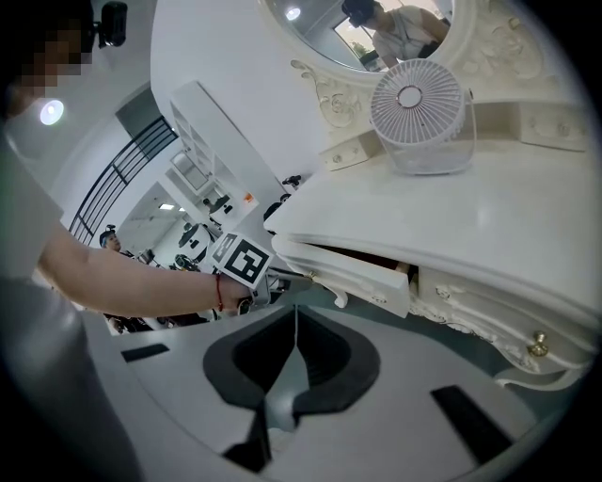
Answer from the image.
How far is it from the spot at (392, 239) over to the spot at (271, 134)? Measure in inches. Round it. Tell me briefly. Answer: Around 35 in, point to point.
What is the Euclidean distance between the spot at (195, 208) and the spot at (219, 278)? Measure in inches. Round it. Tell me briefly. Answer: They're about 140 in apart.
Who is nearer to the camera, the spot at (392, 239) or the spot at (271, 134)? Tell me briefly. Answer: Looks like the spot at (392, 239).
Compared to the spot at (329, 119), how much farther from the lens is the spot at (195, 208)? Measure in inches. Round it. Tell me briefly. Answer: 95 in farther.
